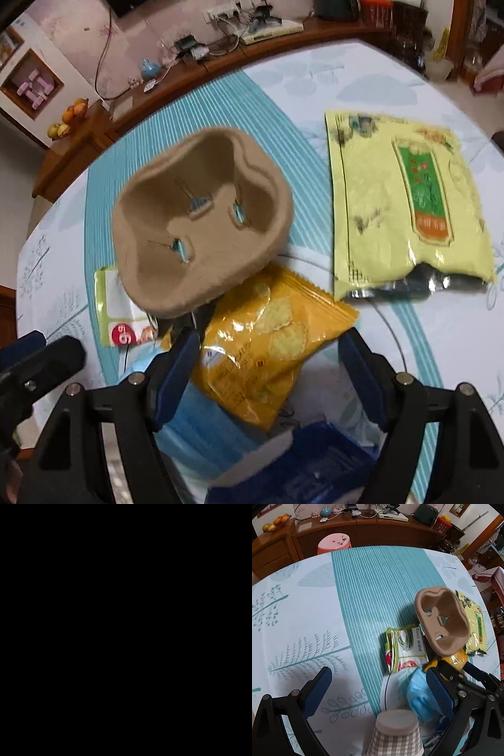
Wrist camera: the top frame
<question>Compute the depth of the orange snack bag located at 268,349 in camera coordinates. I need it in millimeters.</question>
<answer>108 millimeters, roughly.</answer>
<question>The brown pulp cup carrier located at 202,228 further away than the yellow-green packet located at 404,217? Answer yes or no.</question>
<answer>Yes</answer>
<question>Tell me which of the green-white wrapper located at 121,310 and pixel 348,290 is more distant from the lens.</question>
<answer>That's the green-white wrapper located at 121,310.</answer>
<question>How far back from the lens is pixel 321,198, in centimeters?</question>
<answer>Maybe 14.6 centimeters.</answer>
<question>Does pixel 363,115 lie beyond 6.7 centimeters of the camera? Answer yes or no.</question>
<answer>Yes</answer>
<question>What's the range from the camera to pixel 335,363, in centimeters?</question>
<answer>That's 11.3 centimeters.</answer>
